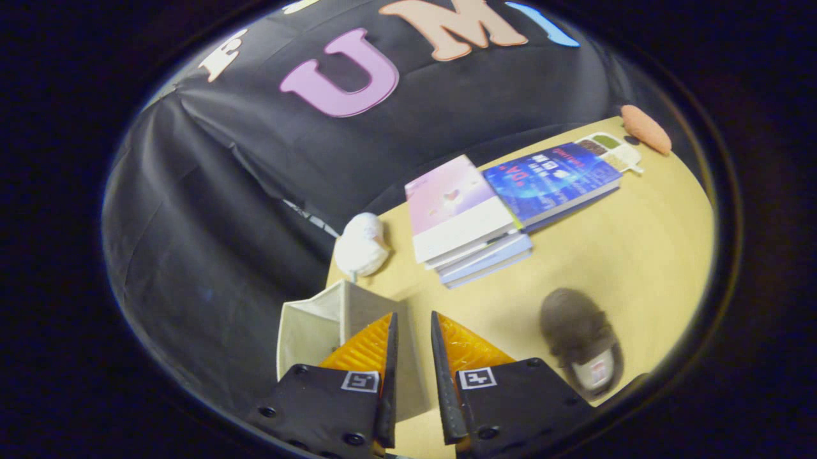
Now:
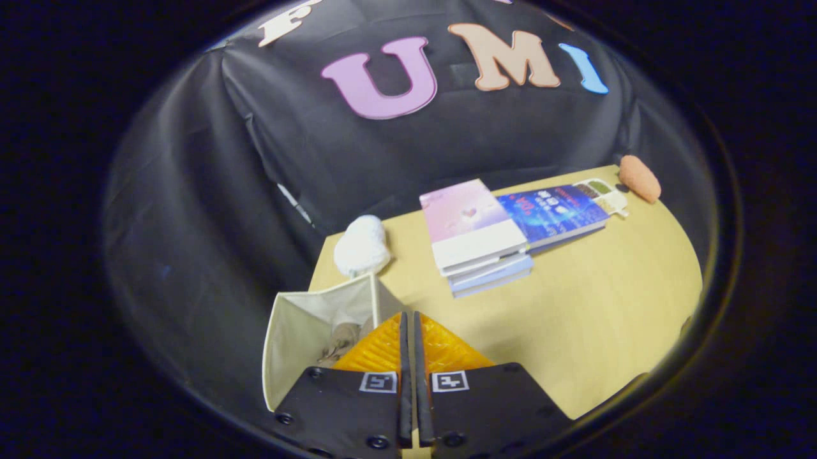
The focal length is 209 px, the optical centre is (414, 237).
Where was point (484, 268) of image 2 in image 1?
[472, 256]
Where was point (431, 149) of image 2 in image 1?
[414, 132]
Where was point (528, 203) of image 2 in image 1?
[521, 172]
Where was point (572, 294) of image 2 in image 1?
[582, 276]
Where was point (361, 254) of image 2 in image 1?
[358, 254]
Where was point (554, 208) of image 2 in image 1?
[552, 173]
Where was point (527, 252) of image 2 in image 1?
[522, 231]
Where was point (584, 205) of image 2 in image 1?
[589, 165]
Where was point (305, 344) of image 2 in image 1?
[315, 343]
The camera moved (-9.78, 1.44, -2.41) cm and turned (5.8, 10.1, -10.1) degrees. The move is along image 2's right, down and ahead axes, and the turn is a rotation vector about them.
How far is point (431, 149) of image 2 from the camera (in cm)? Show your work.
In image 1: (414, 132)
Lens distortion: too large to triangulate
Depth ≈ 63.6 cm
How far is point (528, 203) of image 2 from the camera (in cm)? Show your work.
In image 1: (521, 172)
Lens distortion: too large to triangulate
Depth ≈ 42.4 cm
